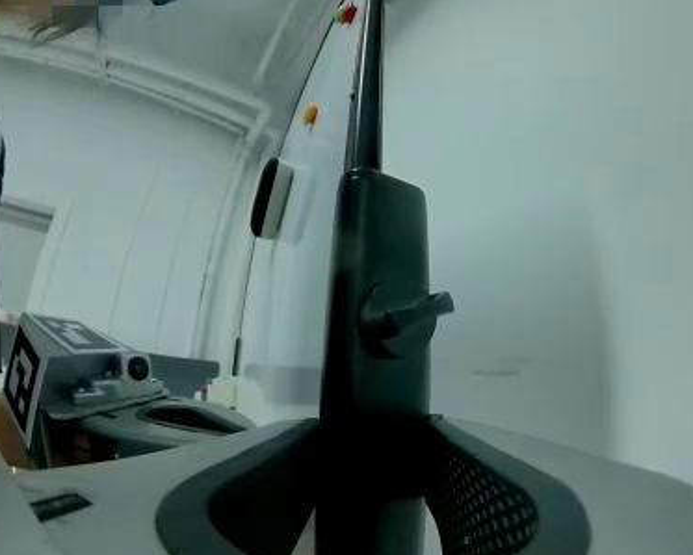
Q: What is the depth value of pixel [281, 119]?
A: It's about 201.5 cm away.
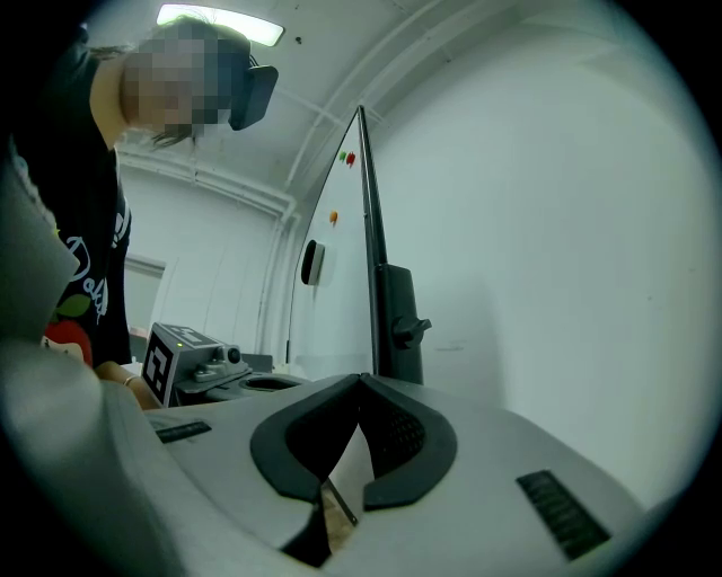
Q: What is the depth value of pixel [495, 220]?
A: It's about 48.0 cm away.
